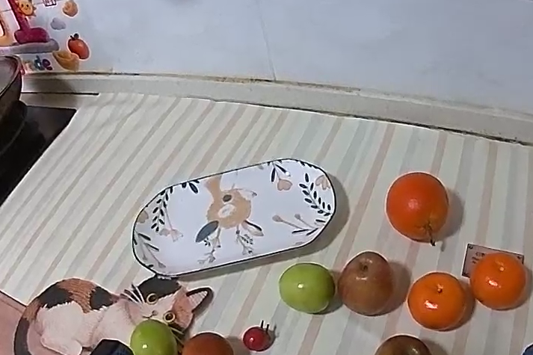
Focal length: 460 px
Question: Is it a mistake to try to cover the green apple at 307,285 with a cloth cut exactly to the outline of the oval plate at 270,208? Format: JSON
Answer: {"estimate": "no"}

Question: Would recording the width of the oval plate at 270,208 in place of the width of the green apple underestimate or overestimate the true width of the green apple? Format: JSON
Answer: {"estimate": "overestimate"}

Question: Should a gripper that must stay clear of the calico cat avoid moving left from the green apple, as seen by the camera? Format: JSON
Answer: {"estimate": "yes"}

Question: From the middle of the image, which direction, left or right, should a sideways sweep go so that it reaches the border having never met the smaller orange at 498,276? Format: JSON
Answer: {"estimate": "left"}

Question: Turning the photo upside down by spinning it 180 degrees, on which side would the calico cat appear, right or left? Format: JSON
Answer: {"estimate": "right"}

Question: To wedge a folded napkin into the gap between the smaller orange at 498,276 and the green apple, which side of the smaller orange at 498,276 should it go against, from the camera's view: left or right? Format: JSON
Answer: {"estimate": "left"}

